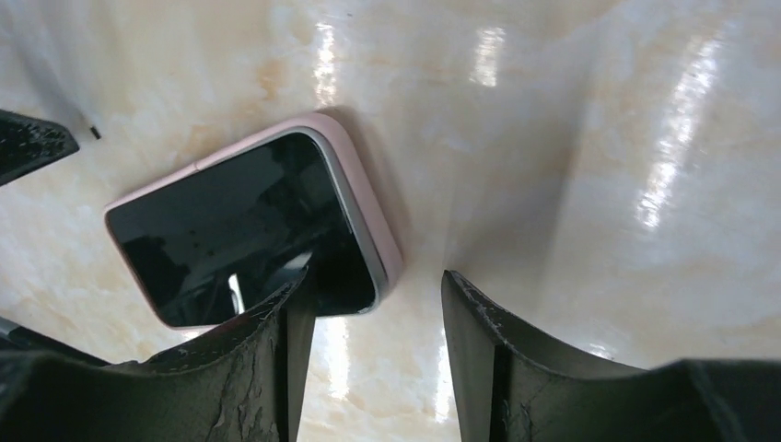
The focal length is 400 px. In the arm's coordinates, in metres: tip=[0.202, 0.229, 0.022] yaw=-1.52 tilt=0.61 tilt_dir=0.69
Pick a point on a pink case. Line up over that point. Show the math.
Pink case: at (373, 207)
Spot straight below the gripper: (380, 278)
Error right in the image ~ -0.006 m
Error up in the image ~ 0.024 m
Image right, in the arm's axes = (cos(yaw), sin(yaw)) = (cos(-1.52), sin(-1.52)) = (0.051, -0.999)
Image up, in the arm's axes = (-sin(yaw), cos(yaw)) = (0.999, 0.051)
Move = error right * image right + error up * image up = -0.006 * (0.051, -0.999) + 0.024 * (0.999, 0.051) = (0.024, 0.007) m
Goal = tip + move = (0.202, 0.229) + (0.024, 0.007) = (0.226, 0.236) m
Length of the move = sqrt(0.024**2 + 0.007**2) = 0.025 m
Lined up already (within 0.02 m)? 0.025 >= 0.02, so no
